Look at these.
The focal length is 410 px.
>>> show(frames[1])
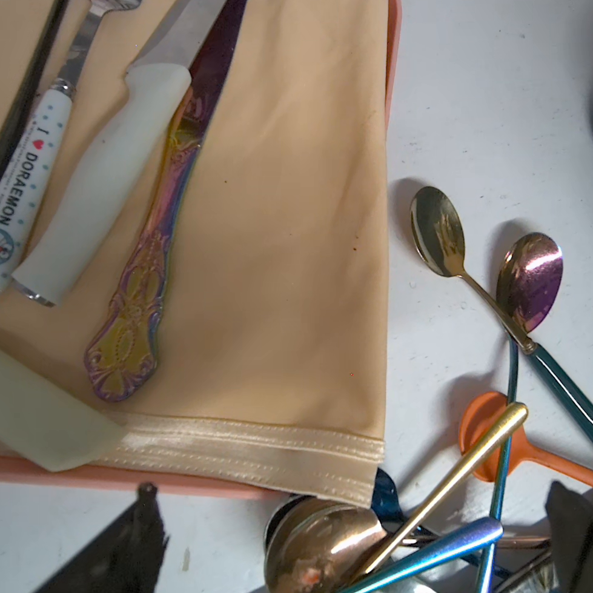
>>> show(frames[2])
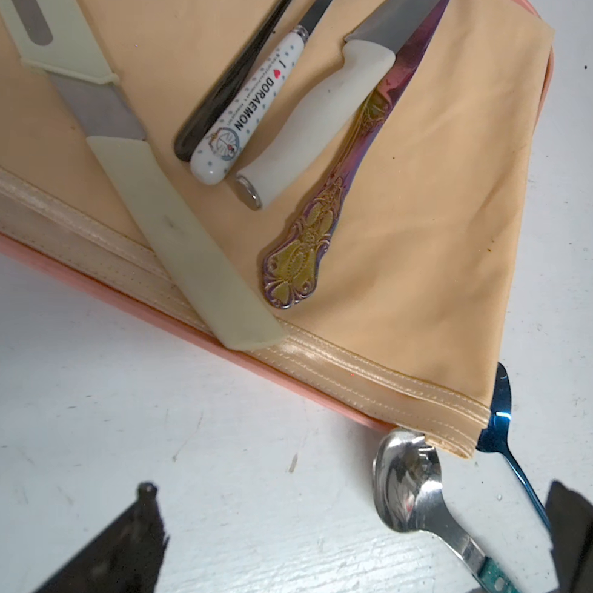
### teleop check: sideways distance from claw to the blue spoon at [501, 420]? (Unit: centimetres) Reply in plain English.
It's 7.8 centimeters right.

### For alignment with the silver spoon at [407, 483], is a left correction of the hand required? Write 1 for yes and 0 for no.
0

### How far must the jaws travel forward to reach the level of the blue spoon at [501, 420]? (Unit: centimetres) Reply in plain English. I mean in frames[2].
10.1 centimeters.

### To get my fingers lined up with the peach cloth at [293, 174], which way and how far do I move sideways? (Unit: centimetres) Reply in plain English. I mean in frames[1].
Around 3.1 centimeters left.

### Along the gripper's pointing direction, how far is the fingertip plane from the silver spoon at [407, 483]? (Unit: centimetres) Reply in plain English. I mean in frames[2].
Around 7.0 centimeters forward.

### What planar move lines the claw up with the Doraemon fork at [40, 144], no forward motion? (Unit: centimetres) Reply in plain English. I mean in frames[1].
Move 12.7 centimeters left and 5.9 centimeters up to align with the Doraemon fork at [40, 144].

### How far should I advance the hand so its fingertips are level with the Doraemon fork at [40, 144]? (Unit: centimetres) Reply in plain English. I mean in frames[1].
10.8 centimeters forward.

